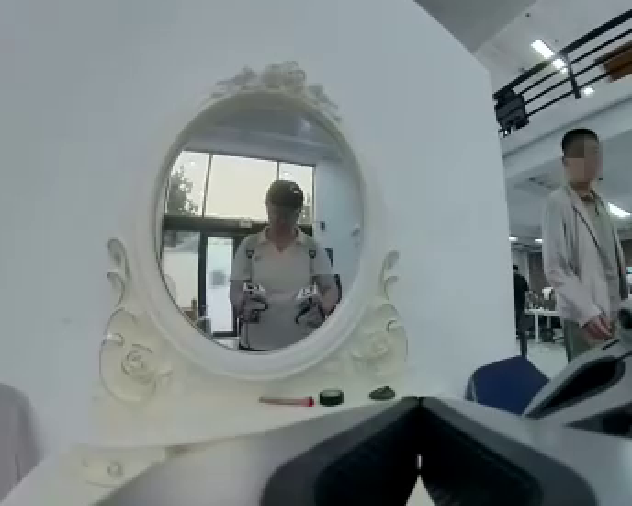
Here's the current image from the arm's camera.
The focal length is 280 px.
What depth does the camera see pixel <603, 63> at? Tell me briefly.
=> Relative to the camera, pixel <603, 63> sits at a depth of 146.0 centimeters.
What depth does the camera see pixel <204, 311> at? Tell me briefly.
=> Relative to the camera, pixel <204, 311> sits at a depth of 57.5 centimeters.
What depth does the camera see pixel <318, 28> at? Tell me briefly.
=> Relative to the camera, pixel <318, 28> sits at a depth of 67.2 centimeters.
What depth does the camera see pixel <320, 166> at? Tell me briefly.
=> Relative to the camera, pixel <320, 166> sits at a depth of 66.5 centimeters.
